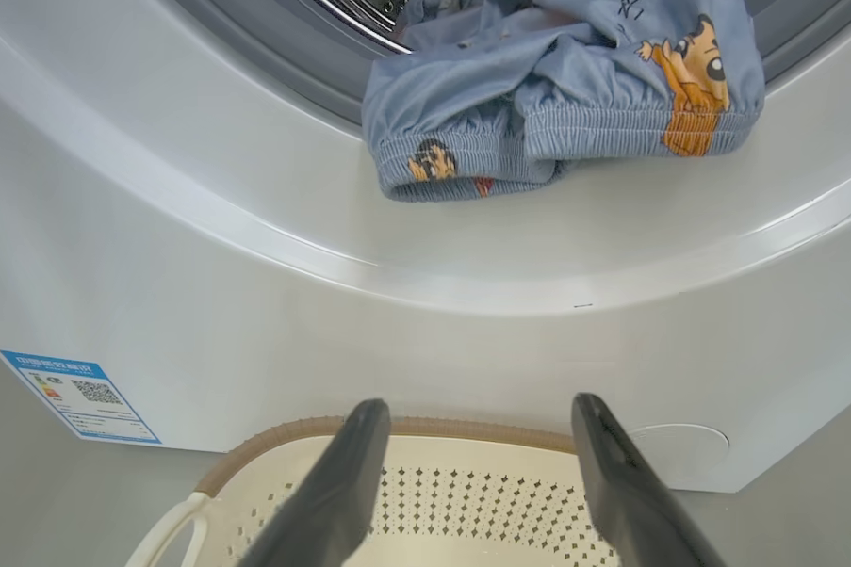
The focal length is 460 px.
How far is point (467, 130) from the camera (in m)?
0.164
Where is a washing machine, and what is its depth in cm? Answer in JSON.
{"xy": [149, 224], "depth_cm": 20.4}
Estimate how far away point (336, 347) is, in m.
0.268
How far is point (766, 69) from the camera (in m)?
0.170
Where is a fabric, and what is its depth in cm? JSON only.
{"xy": [551, 83], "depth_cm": 15.4}
